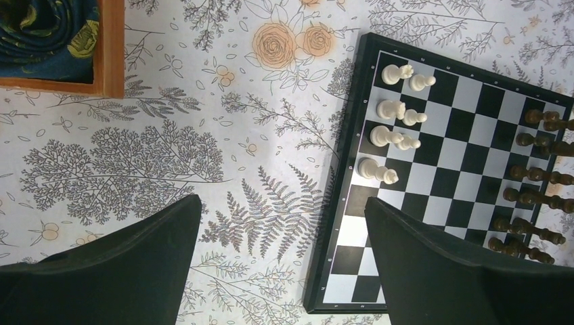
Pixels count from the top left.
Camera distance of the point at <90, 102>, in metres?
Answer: 0.23
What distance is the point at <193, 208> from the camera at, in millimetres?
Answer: 136
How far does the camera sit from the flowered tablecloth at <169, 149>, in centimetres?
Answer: 25
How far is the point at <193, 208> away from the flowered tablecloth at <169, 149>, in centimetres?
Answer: 13
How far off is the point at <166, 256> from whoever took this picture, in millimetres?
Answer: 105
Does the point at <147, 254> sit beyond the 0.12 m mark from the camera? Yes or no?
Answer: No
